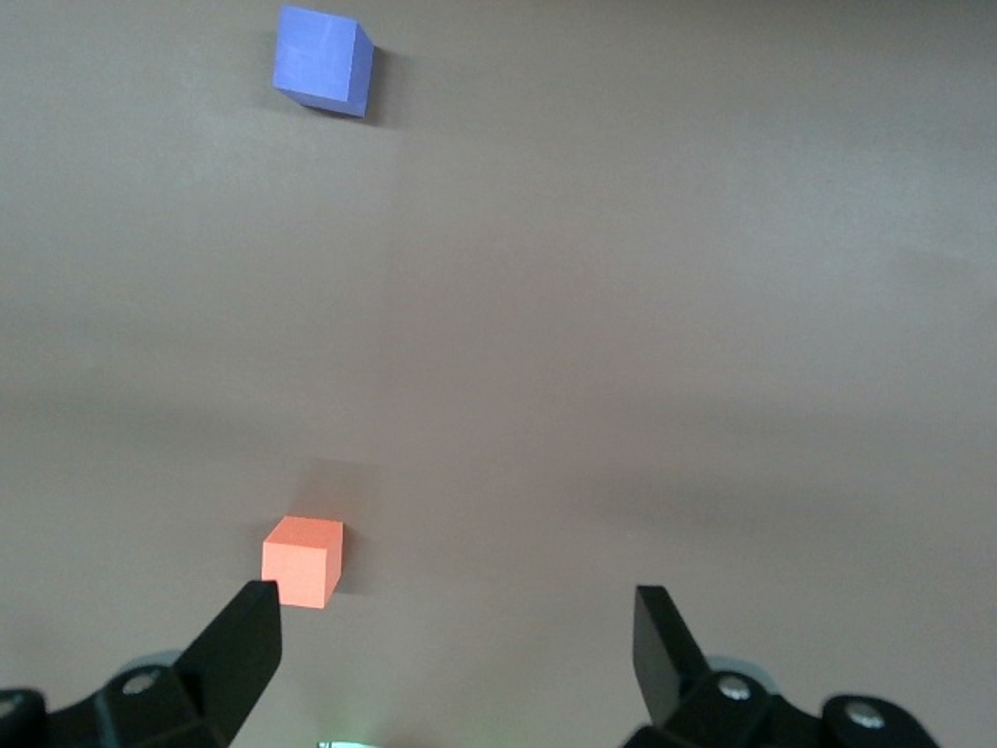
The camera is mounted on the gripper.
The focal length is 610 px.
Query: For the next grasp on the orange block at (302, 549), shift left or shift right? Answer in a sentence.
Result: The answer is left.
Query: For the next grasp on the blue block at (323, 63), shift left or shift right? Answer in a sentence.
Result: The answer is left.
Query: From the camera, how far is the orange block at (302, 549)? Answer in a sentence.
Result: The orange block at (302, 549) sits about 56.1 centimeters away.
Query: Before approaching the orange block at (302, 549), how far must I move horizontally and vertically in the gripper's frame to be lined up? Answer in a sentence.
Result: In the gripper's frame, pointing the fingers straight at the orange block at (302, 549) calls for a shift of 17.2 centimeters to the left and 14.7 centimeters down.
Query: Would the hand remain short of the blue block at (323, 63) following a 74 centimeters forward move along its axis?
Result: nope
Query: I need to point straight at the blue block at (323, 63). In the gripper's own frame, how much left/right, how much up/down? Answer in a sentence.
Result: The sideways and vertical offset from the gripper's axis to the blue block at (323, 63) is 12.6 centimeters to the left and 26.8 centimeters up.
